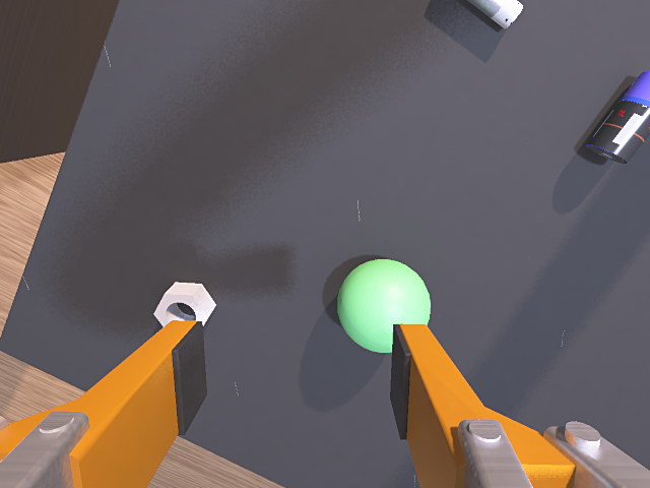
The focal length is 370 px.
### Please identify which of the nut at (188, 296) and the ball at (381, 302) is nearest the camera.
the ball

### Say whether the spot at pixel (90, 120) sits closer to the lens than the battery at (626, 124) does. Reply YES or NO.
NO

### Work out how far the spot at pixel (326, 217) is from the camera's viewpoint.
0.287 meters

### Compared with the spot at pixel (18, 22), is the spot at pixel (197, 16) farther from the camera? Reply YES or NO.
NO

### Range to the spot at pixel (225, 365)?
0.341 meters

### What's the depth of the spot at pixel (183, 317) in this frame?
0.318 meters

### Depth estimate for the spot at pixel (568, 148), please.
0.261 meters

